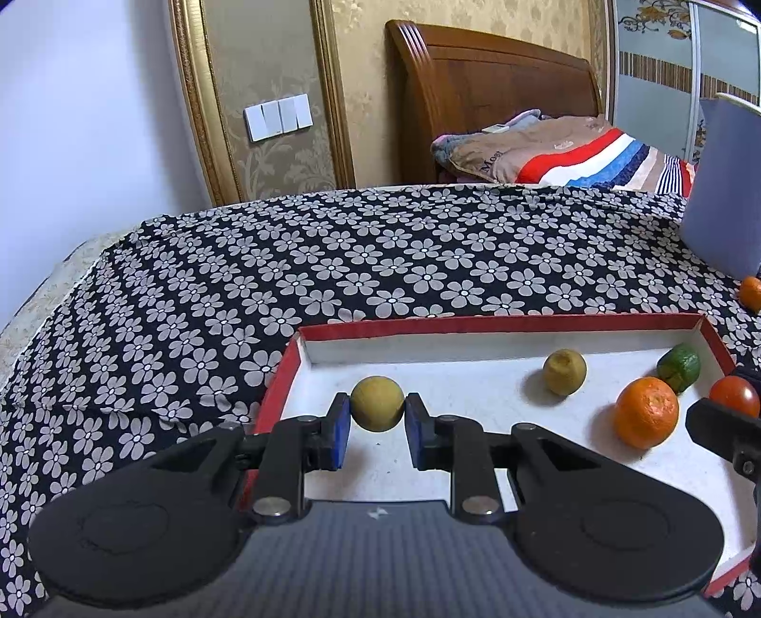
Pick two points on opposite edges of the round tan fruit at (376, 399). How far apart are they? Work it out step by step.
Actual span: about 2.5 cm
Edges: (376, 375), (376, 432)
Apparent span = 432 - 375 = 57 px
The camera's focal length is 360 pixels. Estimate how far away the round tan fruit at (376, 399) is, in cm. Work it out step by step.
Depth = focal length * actual span / apparent span = 360 * 2.5 / 57 = 15.8 cm
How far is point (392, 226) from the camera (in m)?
0.406
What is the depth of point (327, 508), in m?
0.061
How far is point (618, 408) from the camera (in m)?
0.172
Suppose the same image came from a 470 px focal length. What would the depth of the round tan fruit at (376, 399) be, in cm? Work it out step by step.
Depth = focal length * actual span / apparent span = 470 * 2.5 / 57 = 20.6 cm
